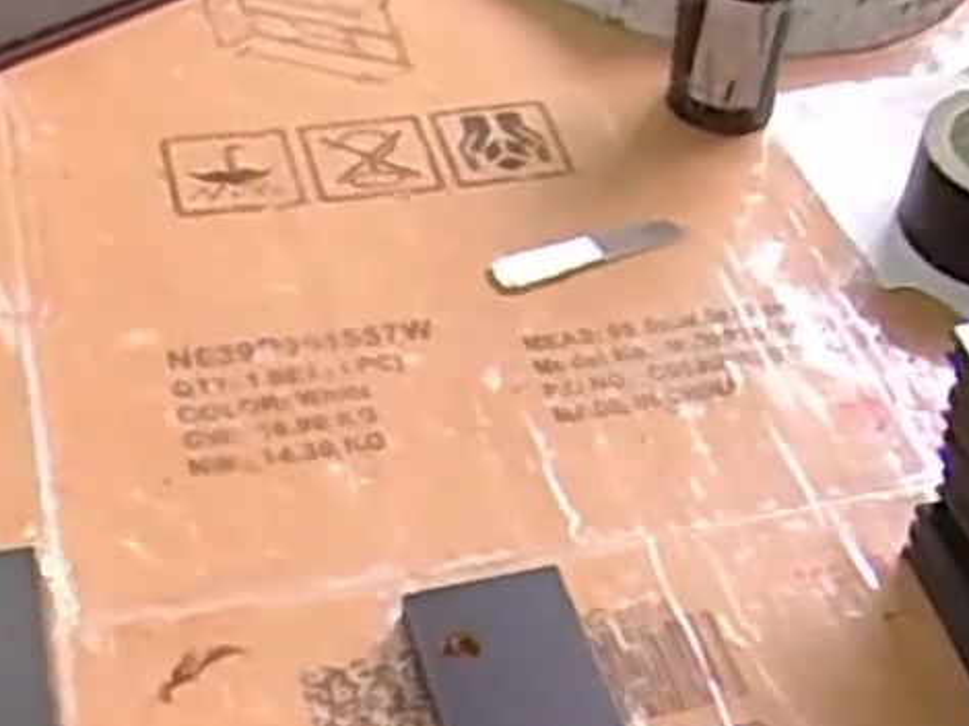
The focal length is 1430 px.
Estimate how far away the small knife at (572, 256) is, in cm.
66.8
